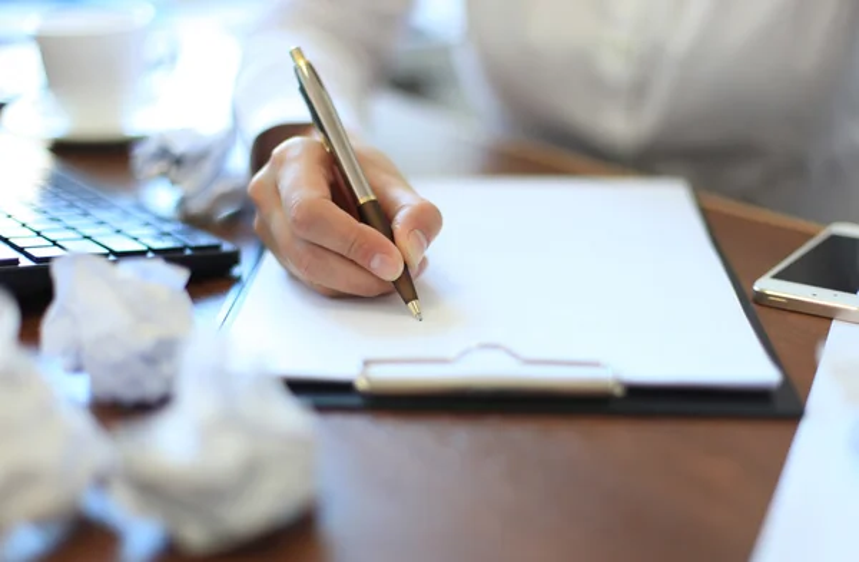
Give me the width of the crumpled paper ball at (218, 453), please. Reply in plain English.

Looks like 6.0cm.

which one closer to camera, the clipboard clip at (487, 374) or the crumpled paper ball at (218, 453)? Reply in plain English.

Looks like the crumpled paper ball.

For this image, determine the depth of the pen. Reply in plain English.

It's about 64.7cm away.

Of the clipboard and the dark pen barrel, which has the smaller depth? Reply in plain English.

The clipboard is closer.

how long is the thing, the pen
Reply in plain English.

close to 13.8cm

